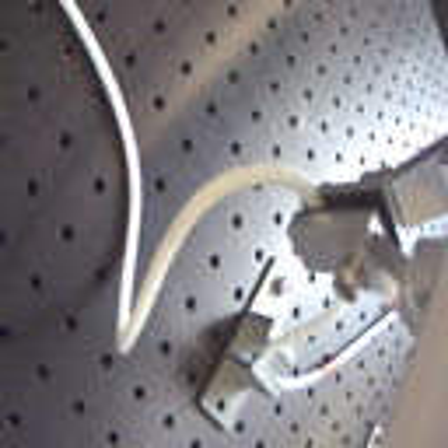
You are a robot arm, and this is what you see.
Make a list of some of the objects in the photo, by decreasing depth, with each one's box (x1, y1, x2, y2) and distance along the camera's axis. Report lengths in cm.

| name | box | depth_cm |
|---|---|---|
| white cable | [276, 312, 399, 392] | 32.5 |
| gray metal bracket | [200, 256, 304, 430] | 22.7 |
| white cable | [60, 0, 144, 329] | 18.5 |

